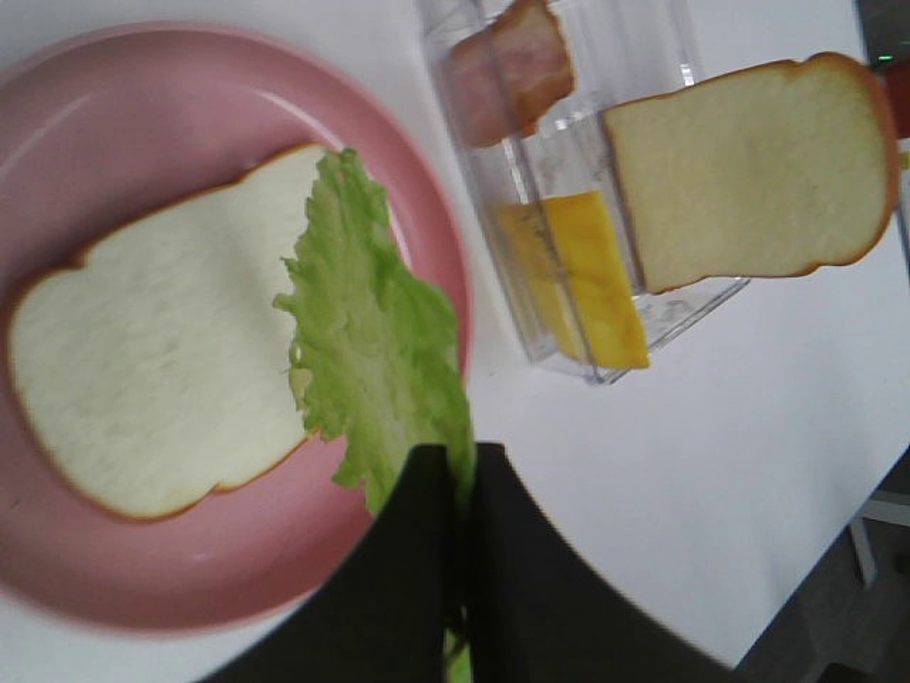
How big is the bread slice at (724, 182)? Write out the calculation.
Physical span ≈ 13.3 cm
Edges: (626, 206), (894, 143)
Span in pixels = √((894 − 626)² + (206 − 143)²) = 275 px
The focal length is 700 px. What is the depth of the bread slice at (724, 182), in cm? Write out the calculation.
Depth = focal length × physical span / span in pixels = 700 × 13.3 / 275 = 33.9 cm
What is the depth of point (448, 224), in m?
0.305
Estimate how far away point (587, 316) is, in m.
0.314
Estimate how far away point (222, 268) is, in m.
0.252
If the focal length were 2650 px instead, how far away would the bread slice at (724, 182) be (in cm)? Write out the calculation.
Depth = focal length × physical span / span in pixels = 2650 × 13.3 / 275 = 128.2 cm
